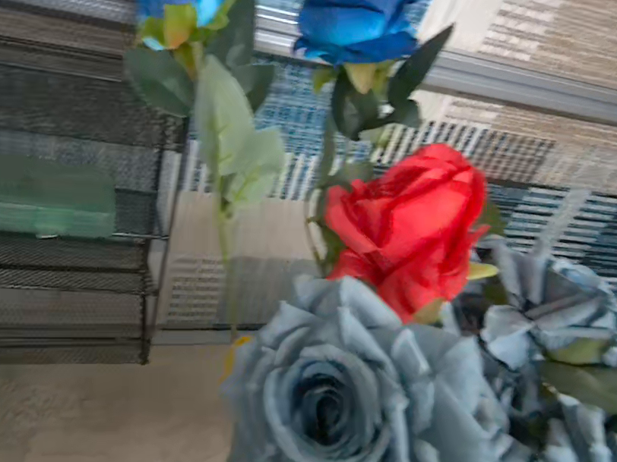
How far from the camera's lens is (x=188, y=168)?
0.522 m

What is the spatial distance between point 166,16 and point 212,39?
2.4 centimetres

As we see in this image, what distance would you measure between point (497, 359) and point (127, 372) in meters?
0.458

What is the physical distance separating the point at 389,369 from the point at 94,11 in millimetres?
354

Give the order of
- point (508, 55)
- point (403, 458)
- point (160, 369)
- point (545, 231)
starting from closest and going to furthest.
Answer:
point (403, 458) < point (508, 55) < point (160, 369) < point (545, 231)

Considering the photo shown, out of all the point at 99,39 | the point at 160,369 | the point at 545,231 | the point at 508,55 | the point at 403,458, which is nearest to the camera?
the point at 403,458

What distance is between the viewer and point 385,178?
266mm

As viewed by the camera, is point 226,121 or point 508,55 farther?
point 508,55

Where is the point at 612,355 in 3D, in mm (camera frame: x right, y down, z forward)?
(133, 51, 228)

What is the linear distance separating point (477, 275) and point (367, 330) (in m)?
0.101

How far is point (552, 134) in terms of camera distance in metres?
0.634

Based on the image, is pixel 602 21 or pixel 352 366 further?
pixel 602 21

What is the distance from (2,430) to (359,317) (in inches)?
18.23

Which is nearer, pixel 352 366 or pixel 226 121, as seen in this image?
pixel 352 366

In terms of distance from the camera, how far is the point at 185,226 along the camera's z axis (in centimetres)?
56.5

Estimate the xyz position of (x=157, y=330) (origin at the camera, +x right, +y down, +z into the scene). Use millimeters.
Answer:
(-190, 117, 632)

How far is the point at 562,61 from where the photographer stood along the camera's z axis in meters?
0.565

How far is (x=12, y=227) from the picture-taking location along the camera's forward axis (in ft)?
1.107

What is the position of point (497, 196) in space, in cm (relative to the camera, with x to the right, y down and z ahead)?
(24.6, -4.3, 67.7)

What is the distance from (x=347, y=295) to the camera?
189 millimetres

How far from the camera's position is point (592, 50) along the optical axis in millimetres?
563

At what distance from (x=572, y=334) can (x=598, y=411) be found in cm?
3.5

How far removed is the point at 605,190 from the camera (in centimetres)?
71.8
